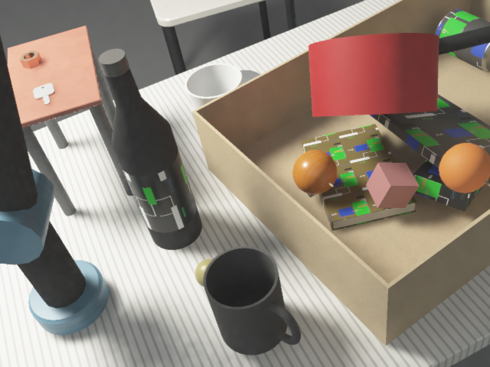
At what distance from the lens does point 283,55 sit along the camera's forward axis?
3.642 feet

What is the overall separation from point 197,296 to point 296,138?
32.3 centimetres

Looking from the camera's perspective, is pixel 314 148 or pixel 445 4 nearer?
pixel 314 148

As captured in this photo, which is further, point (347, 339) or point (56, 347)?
point (56, 347)

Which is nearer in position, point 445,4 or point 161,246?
point 161,246

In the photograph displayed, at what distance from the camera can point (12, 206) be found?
0.60 metres

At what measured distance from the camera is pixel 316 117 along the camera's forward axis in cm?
96.1

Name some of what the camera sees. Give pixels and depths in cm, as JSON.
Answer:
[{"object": "key", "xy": [44, 92], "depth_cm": 78.3}, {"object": "pot", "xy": [381, 72], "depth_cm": 68.5}]

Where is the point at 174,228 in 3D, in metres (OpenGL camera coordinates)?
(-0.096, -0.061, -0.779)

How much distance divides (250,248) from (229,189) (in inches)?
8.94

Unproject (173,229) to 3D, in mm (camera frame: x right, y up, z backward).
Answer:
(-98, -64, -781)

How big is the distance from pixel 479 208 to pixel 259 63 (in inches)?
20.24

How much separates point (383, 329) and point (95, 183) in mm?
526

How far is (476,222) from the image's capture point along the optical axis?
0.62 metres

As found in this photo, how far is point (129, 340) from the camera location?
2.363ft

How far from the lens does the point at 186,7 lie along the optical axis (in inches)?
67.54

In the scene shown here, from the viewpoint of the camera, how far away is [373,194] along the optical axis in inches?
30.36

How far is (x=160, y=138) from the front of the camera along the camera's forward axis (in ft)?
2.25
